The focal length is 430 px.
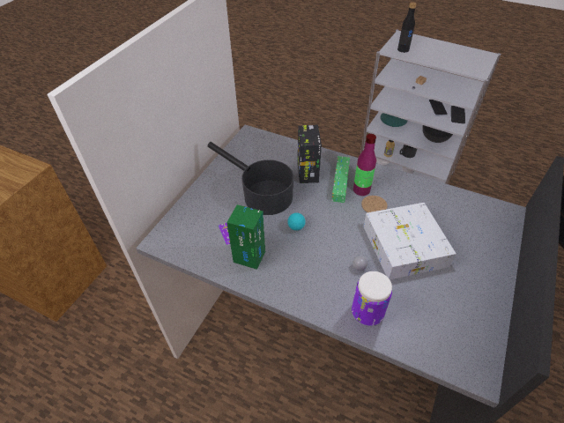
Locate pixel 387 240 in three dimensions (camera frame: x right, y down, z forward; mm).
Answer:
(308, 84, 1246)

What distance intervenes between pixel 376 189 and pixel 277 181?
348mm

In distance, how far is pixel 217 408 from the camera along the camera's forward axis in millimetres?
1821

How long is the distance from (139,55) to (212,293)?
1.265 metres

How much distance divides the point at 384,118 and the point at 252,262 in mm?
1695

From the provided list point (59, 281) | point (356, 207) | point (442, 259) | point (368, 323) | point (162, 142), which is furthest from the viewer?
point (59, 281)

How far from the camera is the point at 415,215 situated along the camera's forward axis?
1309 mm

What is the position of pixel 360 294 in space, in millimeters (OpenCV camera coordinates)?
(197, 208, 1066)

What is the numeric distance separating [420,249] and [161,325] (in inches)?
42.31

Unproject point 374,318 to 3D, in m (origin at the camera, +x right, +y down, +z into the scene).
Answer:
(0.241, 0.278, 1.105)

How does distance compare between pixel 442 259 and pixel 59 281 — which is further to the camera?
pixel 59 281

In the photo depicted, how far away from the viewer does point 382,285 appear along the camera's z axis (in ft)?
3.489

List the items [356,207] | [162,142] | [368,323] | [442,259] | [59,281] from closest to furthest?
1. [368,323]
2. [442,259]
3. [162,142]
4. [356,207]
5. [59,281]

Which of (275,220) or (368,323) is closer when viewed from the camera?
(368,323)

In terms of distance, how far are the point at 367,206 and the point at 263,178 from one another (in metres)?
0.373

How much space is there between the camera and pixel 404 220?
129.5 centimetres

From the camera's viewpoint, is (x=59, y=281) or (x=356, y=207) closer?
(x=356, y=207)

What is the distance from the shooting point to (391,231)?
1268 millimetres

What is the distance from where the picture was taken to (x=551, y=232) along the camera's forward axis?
1071mm

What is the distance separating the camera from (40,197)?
5.803ft

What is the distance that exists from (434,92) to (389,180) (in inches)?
37.81

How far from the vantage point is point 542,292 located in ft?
3.199

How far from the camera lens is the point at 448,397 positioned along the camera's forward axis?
5.162 ft
